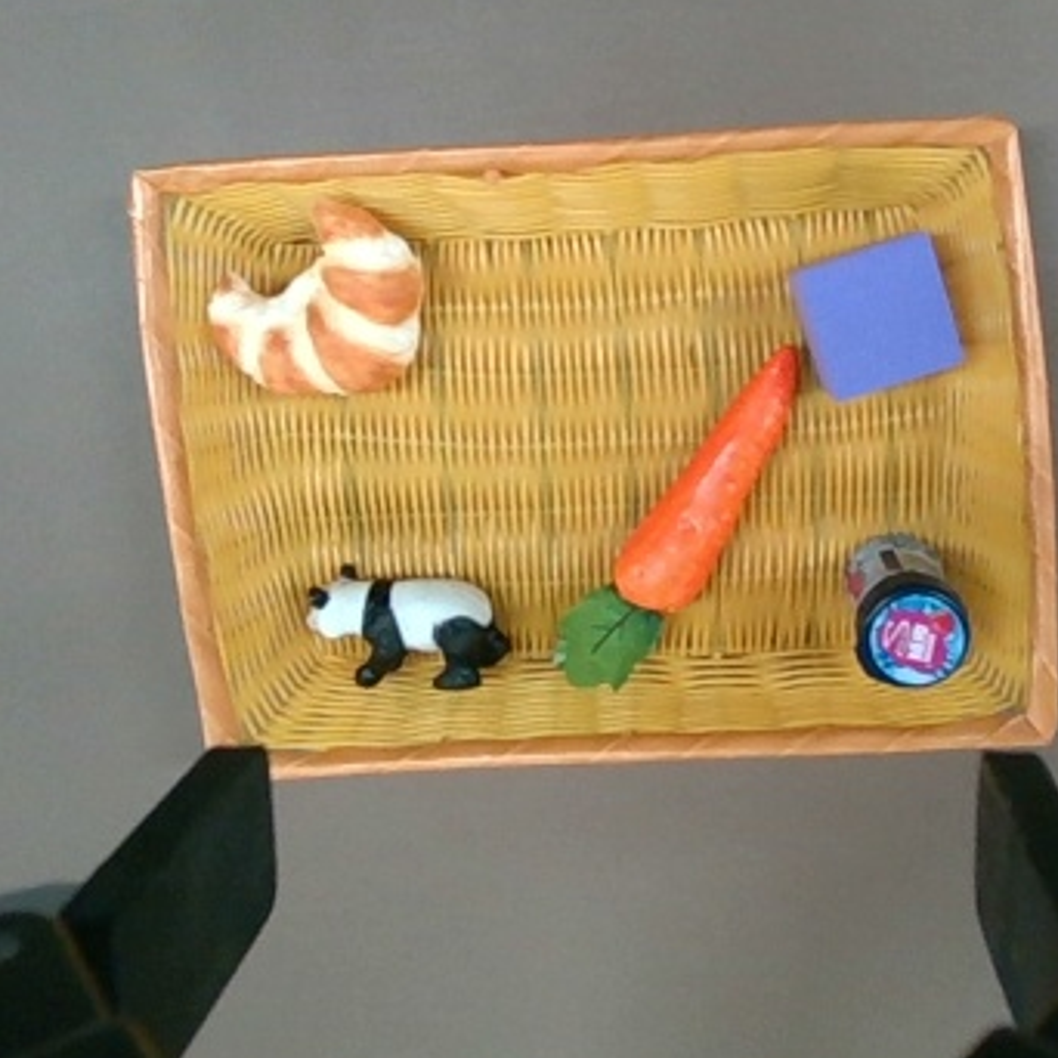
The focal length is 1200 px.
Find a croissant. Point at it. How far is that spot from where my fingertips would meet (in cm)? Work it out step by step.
Where the fingertips would meet: at (624, 822), depth ≈ 16.4 cm
Croissant: at (341, 326), depth ≈ 54.8 cm
Forward = object depth − fingertip depth = 54.8 − 16.4 = 38.4 cm
Right of the fingertips ≈ -15.3 cm
Down from the fingertips ≈ -8.2 cm
Total distance = √(forward² + right² + down²) = √(38.4² + (-15.3)² + (-8.2)²) = 42.1 cm
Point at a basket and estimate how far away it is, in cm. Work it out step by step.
Pixel: (604, 270)
Edges: (162, 481), (1048, 427)
Size in the image = √((1048 − 162)² + (481 − 427)²) = 888 px
Real size ≈ 40.1 cm
Depth = focal length × real size / size in the image = 1200 × 40.1 / 888 = 54.2 cm
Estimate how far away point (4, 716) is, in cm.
62.0
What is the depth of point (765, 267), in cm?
58.9
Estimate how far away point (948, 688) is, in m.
0.569
